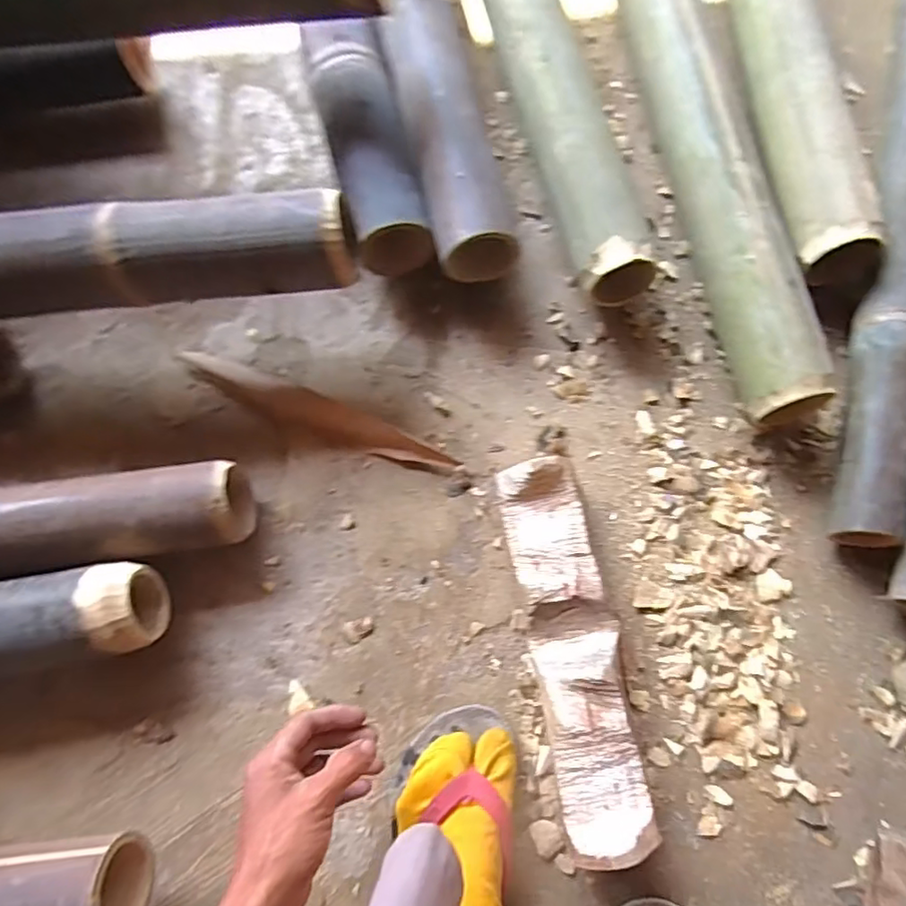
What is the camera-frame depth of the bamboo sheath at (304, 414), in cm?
55.0
